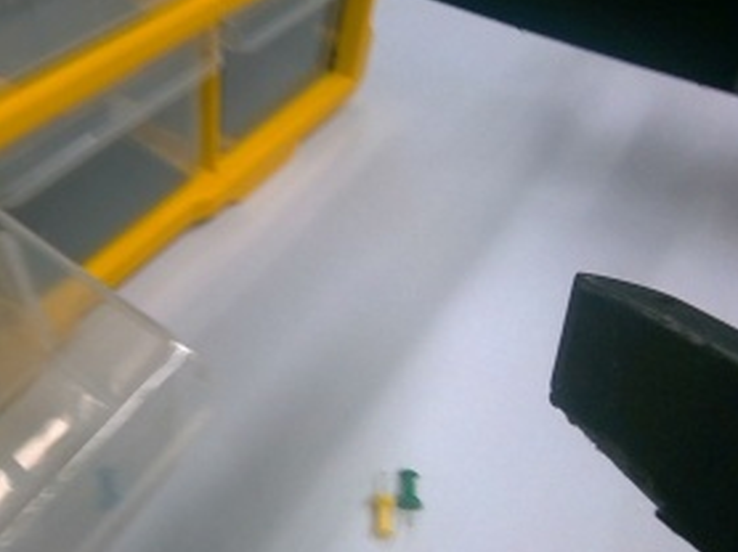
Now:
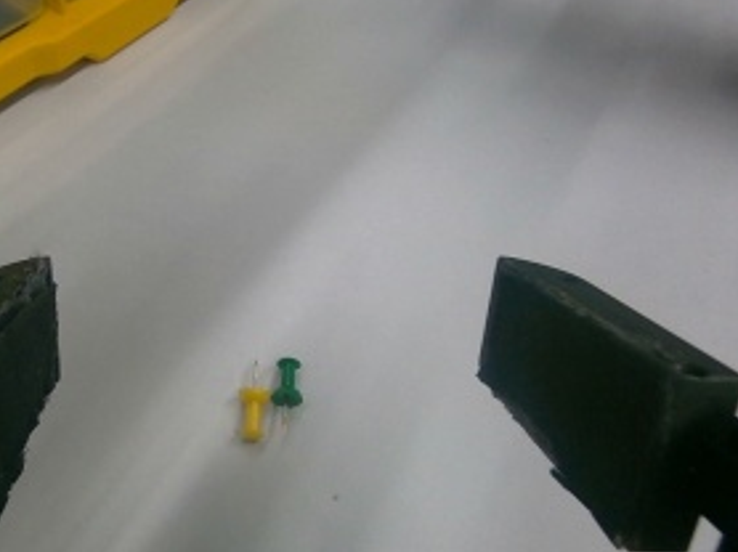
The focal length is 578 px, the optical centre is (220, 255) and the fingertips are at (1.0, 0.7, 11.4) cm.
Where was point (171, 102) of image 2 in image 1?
[298, 238]
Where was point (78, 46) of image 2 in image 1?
[225, 196]
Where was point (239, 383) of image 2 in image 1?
[368, 488]
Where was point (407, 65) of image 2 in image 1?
[496, 195]
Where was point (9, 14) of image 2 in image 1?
[176, 175]
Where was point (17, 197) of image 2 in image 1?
[184, 327]
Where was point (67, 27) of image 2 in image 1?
[219, 183]
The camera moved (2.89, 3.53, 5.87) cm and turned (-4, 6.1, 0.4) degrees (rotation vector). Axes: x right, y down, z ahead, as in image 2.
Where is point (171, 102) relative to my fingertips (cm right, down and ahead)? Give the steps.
In image 1: (298, 238)
Lens distortion: small
Without the rotation = (298, 238) rotated by (4, -6.1, -0.4) degrees = (236, 197)
Parallax in y = 197 - 102 = 95 px
Pixels from centre = 197 - 255 = -58 px
Depth = (focal length * move down - pixels from centre * move ahead) / parallax = (578 * 3.53 - (-58) * 5.87) / 95 = (2040.34 - (-340.46)) / 95 = 2380.8 / 95 = 25.1 cm
Right of the camera = (x - centre x) * depth / focal length = (171 - 220) * 25.1 / 578 = -2.1 cm
Down from the camera = (y - centre y) * depth / focal length = (102 - 255) * 25.1 / 578 = -6.6 cm
From the fingertips = (right, down, depth) - fingertips = (-2.1, -6.6, 25.1) - (1.0, 0.7, 11.4) = (-3.1, -7.3, 13.7) cm
Would closing now pinch that exact spot? no
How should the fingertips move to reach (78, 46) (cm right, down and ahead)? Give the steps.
In image 1: (225, 196)
Lens distortion: small
Without the rotation = (225, 196) rotated by (4, -6.1, -0.4) degrees = (162, 155)
Parallax in y = 155 - 46 = 109 px
Pixels from centre = 155 - 255 = -100 px
Depth = (focal length * move down - pixels from centre * move ahead) / parallax = (578 * 3.53 - (-100) * 5.87) / 109 = (2040.34 - (-587)) / 109 = 2627.34 / 109 = 24.1 cm
Right of the camera = (x - centre x) * depth / focal length = (78 - 220) * 24.1 / 578 = -5.9 cm
Down from the camera = (y - centre y) * depth / focal length = (46 - 255) * 24.1 / 578 = -8.7 cm
From the fingertips = (right, down, depth) - fingertips = (-5.9, -8.7, 24.1) - (1.0, 0.7, 11.4) = (-6.9, -9.4, 12.7) cm
Would closing now pinch that exact spot? no
